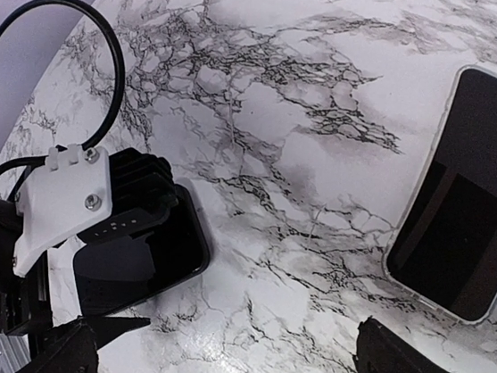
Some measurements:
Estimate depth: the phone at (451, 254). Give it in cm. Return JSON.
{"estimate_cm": 13.2}
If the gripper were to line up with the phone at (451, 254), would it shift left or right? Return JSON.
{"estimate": "right"}
